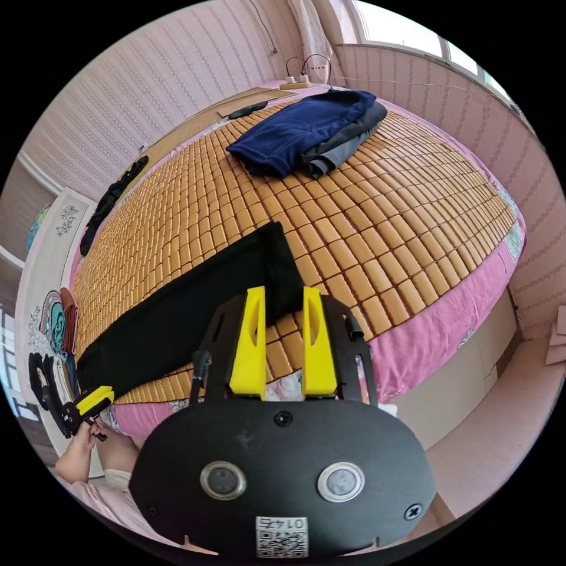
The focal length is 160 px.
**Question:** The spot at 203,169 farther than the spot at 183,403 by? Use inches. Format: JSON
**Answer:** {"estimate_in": 5.5}

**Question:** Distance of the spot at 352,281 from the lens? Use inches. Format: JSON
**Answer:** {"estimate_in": 6.7}

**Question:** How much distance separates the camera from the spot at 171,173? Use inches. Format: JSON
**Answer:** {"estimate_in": 14.8}

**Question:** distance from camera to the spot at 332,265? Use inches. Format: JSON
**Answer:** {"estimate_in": 7.1}

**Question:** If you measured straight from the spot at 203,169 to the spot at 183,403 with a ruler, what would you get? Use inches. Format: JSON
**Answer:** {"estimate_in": 19.0}

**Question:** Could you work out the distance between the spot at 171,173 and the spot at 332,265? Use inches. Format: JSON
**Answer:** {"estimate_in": 22.5}

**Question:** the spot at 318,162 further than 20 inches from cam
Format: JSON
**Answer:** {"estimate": false}

